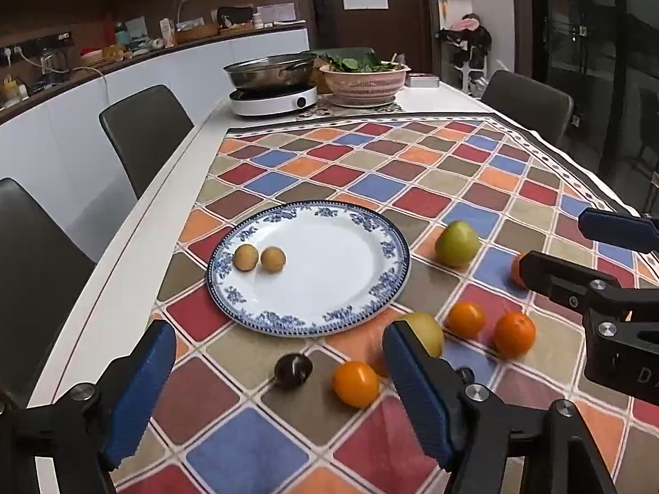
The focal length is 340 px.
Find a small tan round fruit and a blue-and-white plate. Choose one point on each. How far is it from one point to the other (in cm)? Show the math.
Small tan round fruit: at (248, 254), depth ≈ 36.6 cm
Blue-and-white plate: at (348, 259), depth ≈ 36.4 cm
Difference in the image plane ≈ 11.0 cm
Depth difference = 36.6 − 36.4 = 0.2 cm
Distance = √(difference in the image plane² + depth difference²) = √(11.0² + 0.2²) = 11.0 cm
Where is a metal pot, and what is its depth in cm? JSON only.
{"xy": [278, 70], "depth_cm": 77.6}
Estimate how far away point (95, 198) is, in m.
1.120
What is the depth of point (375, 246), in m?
0.367
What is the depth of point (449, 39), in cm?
175.6
